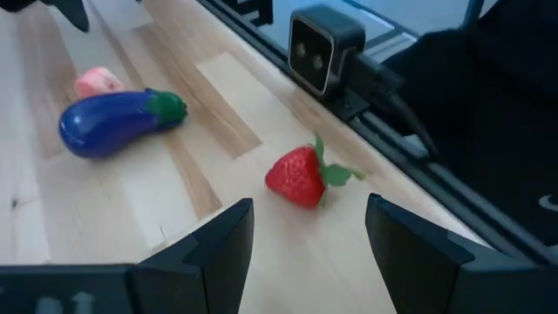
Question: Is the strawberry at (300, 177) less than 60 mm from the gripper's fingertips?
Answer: Yes

